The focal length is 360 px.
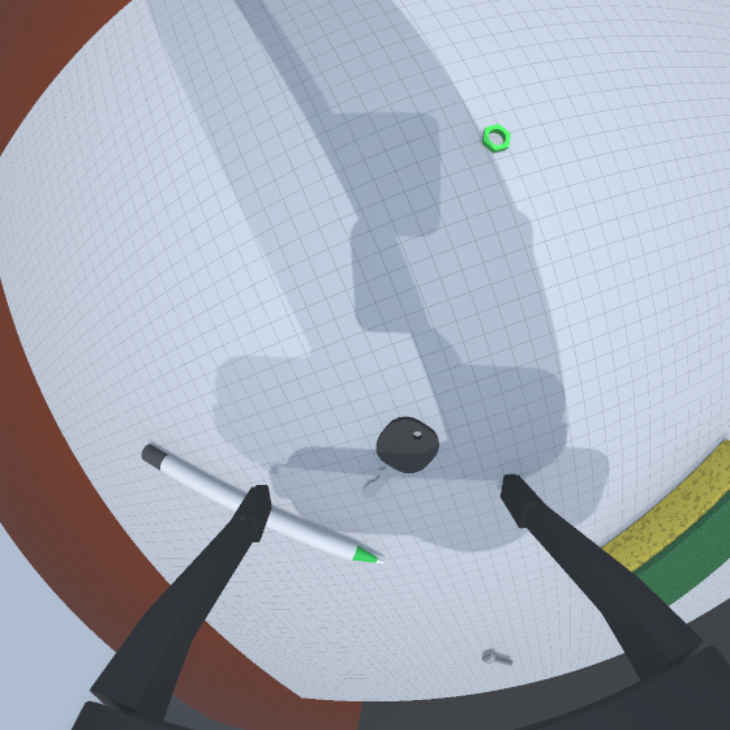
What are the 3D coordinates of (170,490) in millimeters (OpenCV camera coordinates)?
(-122, 79, 192)

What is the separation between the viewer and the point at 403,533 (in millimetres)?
173

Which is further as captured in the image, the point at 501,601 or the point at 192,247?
the point at 501,601

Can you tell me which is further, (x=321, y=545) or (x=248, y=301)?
(x=321, y=545)

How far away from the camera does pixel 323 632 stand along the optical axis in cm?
22.2

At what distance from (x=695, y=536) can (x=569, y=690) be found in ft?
1.417

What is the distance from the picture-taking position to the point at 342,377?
0.149 metres

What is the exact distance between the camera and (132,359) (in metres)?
0.164

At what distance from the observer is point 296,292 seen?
0.460 ft

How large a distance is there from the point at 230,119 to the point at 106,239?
90 millimetres

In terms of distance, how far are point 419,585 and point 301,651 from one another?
0.156 meters

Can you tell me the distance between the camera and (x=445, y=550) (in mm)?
174

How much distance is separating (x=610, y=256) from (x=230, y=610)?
1.131ft

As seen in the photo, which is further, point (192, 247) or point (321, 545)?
point (321, 545)

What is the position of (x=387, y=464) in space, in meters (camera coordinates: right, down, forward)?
(0.010, 0.045, 0.156)

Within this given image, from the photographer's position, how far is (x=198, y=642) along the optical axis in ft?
5.652

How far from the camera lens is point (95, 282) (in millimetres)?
153
